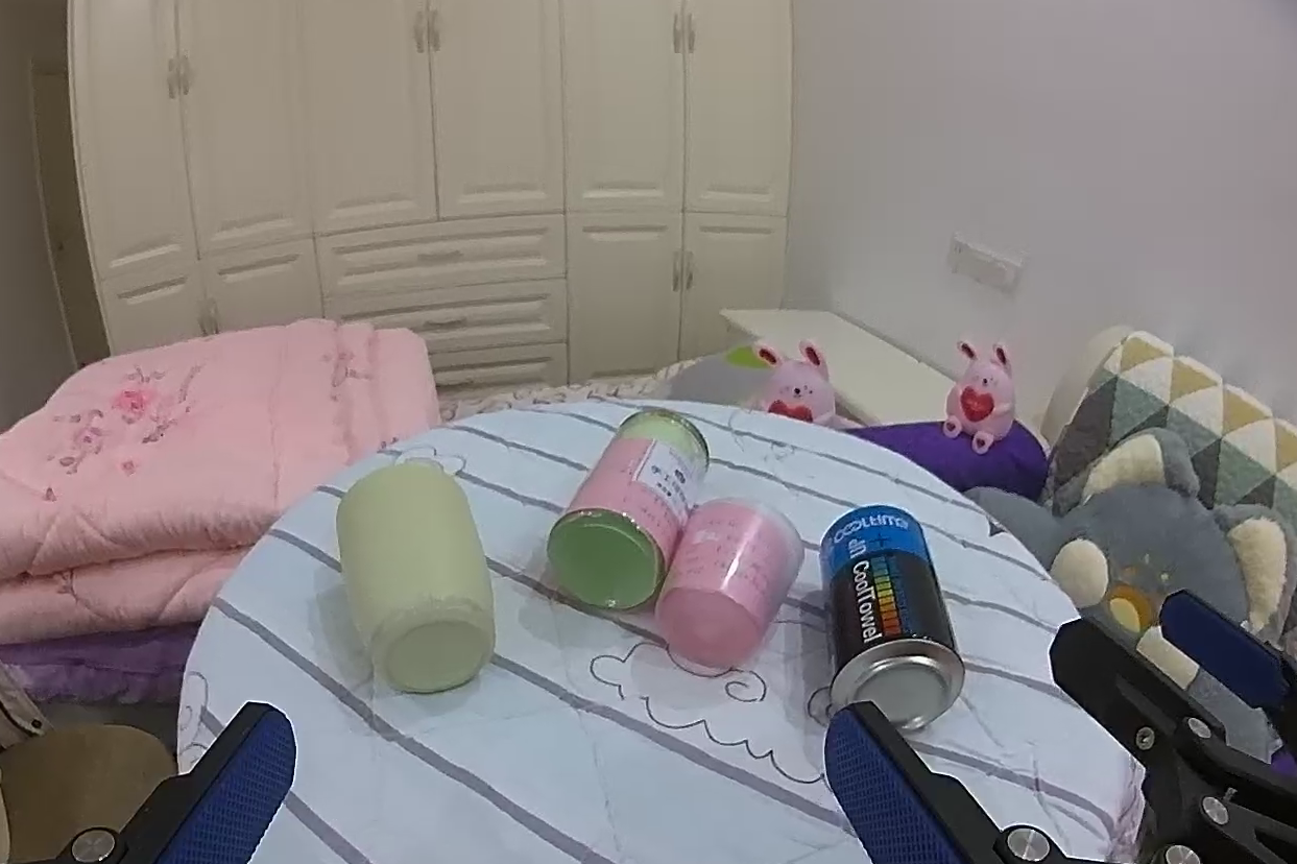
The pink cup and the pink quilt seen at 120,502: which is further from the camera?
pink quilt
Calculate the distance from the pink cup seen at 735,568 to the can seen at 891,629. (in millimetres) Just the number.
82
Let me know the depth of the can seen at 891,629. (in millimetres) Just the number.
251
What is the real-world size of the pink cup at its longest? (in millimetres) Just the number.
89
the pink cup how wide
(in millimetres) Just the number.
58
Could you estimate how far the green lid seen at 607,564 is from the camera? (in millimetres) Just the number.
343
